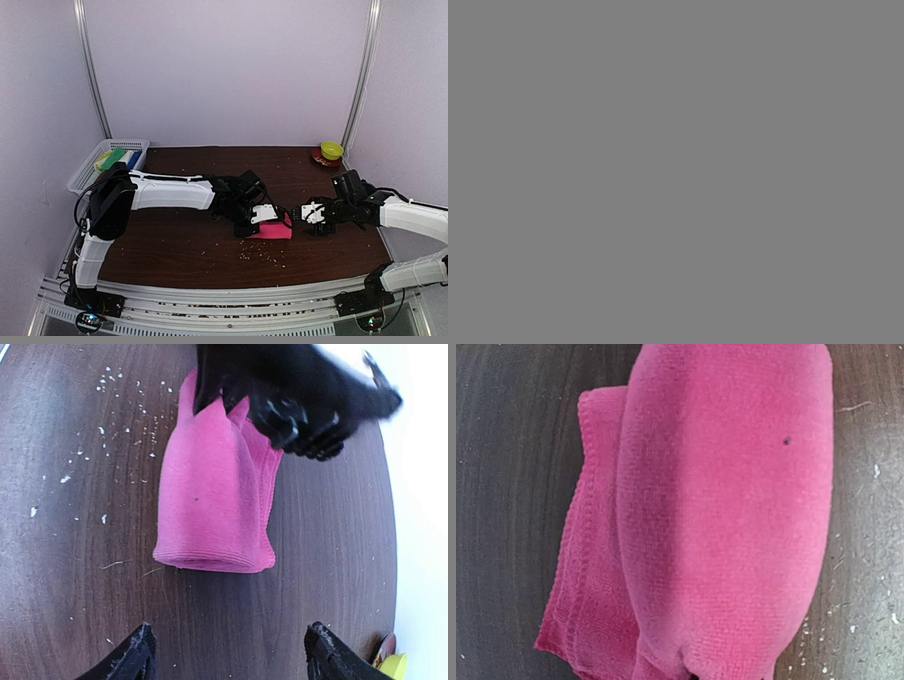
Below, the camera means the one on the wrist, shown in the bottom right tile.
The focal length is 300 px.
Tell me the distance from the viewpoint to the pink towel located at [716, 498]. 68 mm.
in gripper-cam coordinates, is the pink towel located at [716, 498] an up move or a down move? Up.
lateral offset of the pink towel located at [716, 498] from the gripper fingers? Left by 3 mm.
